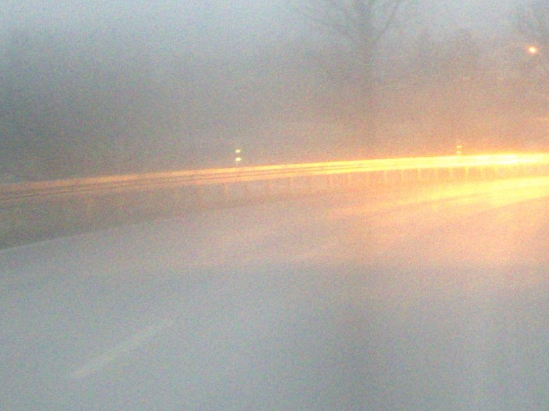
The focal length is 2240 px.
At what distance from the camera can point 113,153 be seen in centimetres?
6207

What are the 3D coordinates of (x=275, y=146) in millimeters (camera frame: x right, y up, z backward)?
(26, 1174, -44366)

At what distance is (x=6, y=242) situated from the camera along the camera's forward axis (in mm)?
28651

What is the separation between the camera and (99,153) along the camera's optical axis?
61.7 metres

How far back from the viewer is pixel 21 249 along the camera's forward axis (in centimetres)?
2609

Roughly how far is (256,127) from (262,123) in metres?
0.17

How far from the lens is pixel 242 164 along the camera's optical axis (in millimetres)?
44322

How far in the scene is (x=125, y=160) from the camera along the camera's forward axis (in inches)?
2448

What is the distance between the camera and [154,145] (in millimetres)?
62519

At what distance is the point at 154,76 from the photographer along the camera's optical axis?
6222cm

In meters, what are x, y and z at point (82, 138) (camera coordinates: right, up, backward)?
(-5.33, 1.87, -62.34)

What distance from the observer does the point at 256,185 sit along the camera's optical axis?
44461 mm

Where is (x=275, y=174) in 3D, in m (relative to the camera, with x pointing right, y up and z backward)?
(0.02, 0.61, -44.50)
